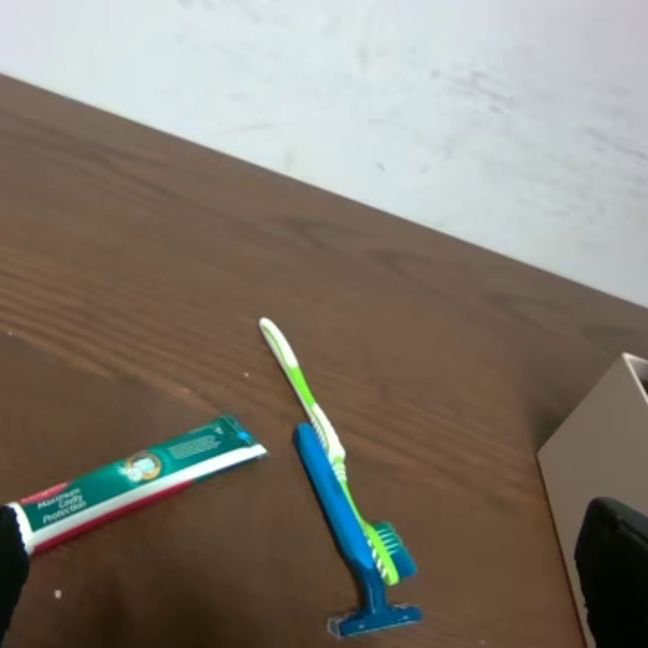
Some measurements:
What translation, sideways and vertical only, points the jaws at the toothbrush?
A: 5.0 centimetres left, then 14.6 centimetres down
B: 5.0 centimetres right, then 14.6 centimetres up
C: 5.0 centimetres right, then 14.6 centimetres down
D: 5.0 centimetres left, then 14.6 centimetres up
C
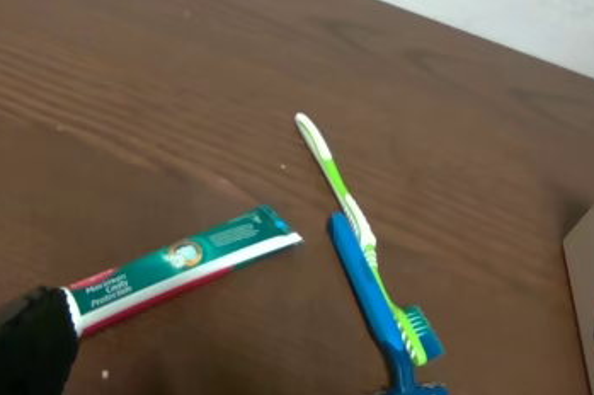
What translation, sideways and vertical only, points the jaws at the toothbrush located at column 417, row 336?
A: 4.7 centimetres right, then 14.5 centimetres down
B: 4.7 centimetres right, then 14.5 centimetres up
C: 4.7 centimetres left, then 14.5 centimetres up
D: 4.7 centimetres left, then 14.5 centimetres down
A
